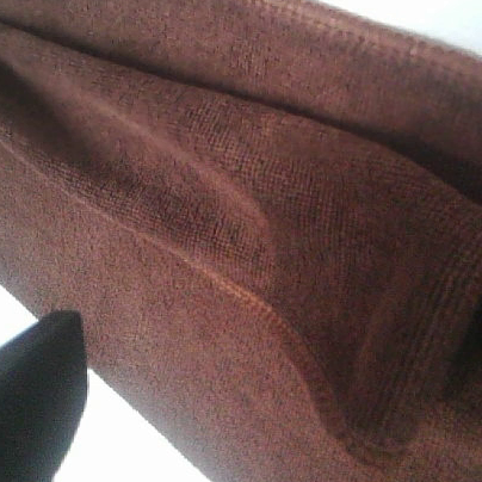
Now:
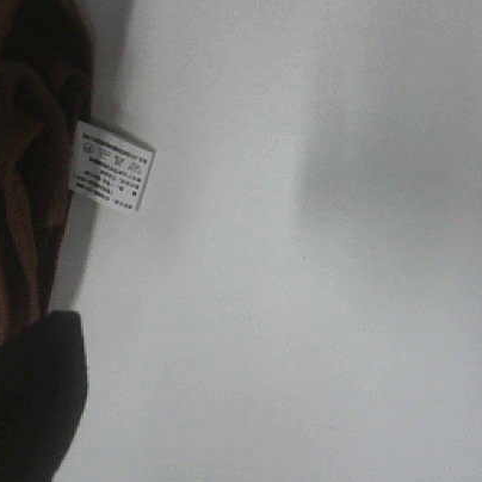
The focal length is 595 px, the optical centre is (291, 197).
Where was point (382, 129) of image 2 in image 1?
out of view
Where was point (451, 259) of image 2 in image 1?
out of view
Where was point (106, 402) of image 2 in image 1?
out of view
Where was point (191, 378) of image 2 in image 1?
out of view
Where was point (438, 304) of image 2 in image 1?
out of view
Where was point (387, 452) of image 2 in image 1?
out of view
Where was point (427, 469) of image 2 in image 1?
out of view
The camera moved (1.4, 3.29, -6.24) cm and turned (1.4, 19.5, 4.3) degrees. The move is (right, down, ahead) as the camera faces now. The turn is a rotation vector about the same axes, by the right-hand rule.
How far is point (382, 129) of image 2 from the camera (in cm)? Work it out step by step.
In image 1: out of view, so can't triangulate
Depth by eye ≈ 18.3 cm
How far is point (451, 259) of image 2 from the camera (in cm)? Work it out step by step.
In image 1: out of view, so can't triangulate
Depth by eye ≈ 18.8 cm
